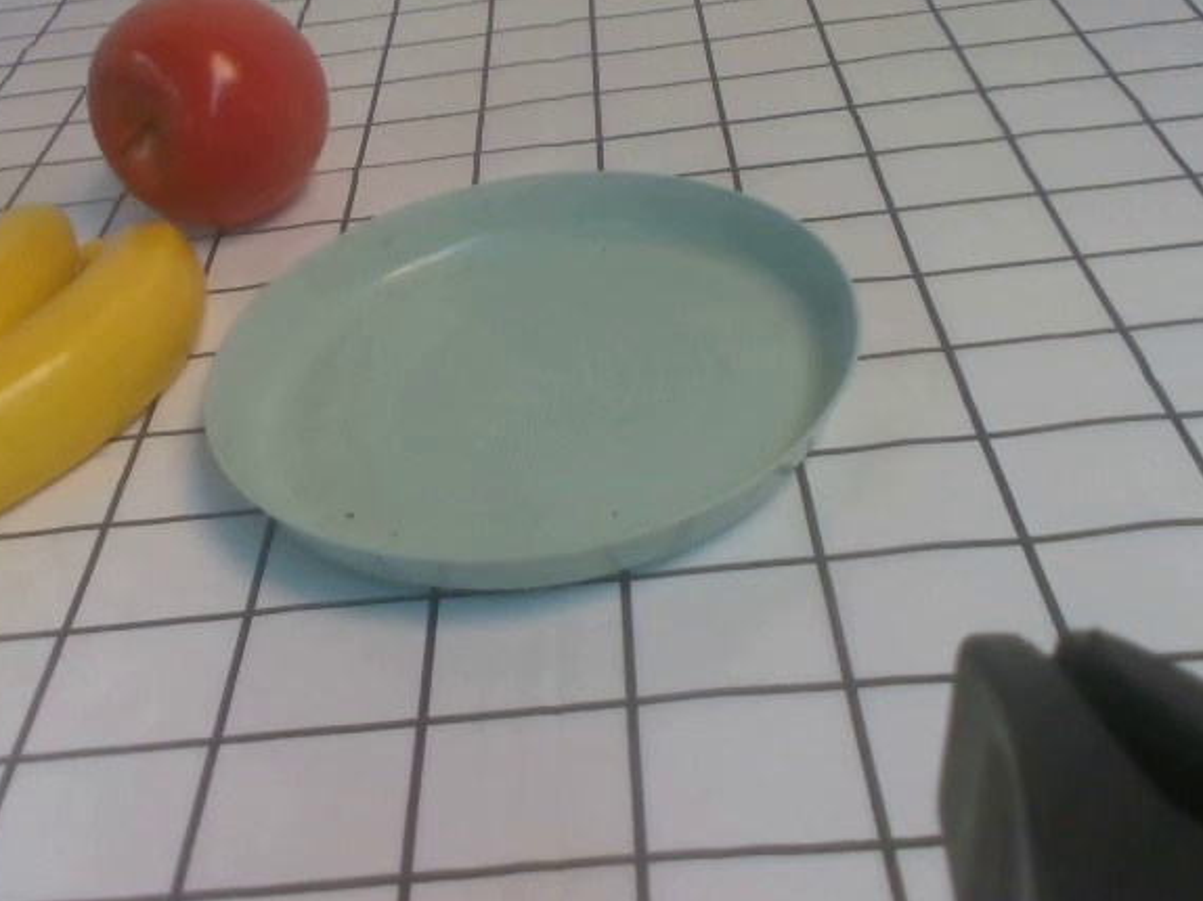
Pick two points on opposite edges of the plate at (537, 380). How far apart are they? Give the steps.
Actual size: about 19.1 cm
Opposite edges: (211, 442), (856, 321)
Size in pixels = sqrt((856 - 211)^2 + (442 - 321)^2) = 656 px
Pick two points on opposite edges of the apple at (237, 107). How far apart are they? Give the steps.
Actual size: about 8.3 cm
Opposite edges: (89, 107), (327, 107)
Size in pixels = 327 - 89 = 238 px
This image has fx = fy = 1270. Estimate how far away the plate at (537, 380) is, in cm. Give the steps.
Depth = focal length * actual size / size in pixels = 1270 * 19.1 / 656 = 37.0 cm
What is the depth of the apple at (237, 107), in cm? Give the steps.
Depth = focal length * actual size / size in pixels = 1270 * 8.3 / 238 = 44.3 cm
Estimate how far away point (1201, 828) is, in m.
0.082
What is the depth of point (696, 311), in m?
0.410
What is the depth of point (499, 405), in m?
0.387
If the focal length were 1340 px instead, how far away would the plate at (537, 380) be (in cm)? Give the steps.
Depth = focal length * actual size / size in pixels = 1340 * 19.1 / 656 = 39.0 cm
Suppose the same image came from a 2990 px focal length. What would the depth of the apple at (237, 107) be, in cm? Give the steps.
Depth = focal length * actual size / size in pixels = 2990 * 8.3 / 238 = 104.3 cm
